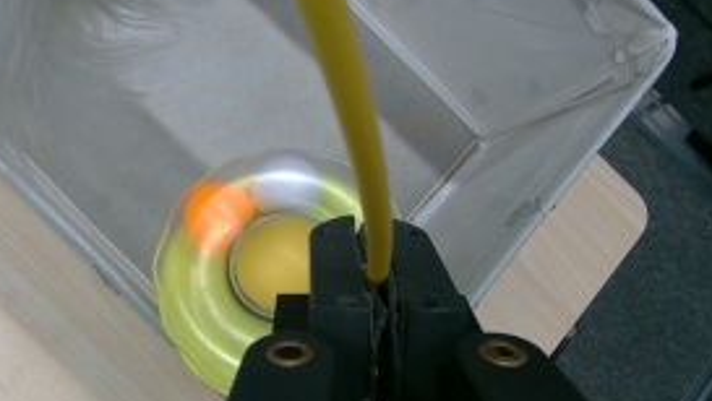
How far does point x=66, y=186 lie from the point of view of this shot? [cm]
The camera is 39.5 cm from point x=66, y=186.
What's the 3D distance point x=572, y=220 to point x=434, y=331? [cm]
Just about 44.6 cm.
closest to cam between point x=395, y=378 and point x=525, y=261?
The closer one is point x=395, y=378.
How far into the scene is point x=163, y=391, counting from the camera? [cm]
Its depth is about 38.9 cm.
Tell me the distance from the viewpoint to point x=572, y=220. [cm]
Estimated at 49.2 cm.
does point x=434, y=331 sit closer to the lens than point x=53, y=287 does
Yes
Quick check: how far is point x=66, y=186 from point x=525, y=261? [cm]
It comes to 36.1 cm.
